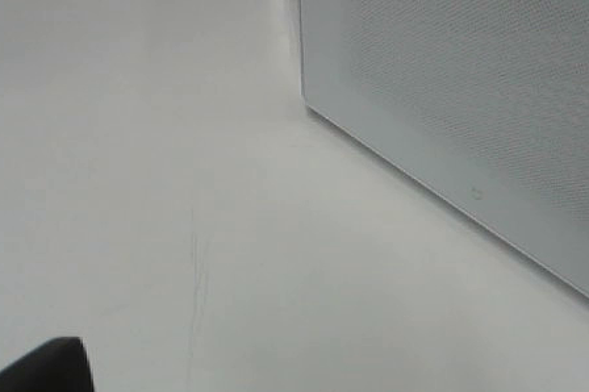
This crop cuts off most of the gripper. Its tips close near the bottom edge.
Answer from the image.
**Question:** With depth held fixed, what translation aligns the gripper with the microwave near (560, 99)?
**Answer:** 11.3cm right; 0.5cm up

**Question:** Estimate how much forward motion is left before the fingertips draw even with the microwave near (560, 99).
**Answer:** 24.9cm

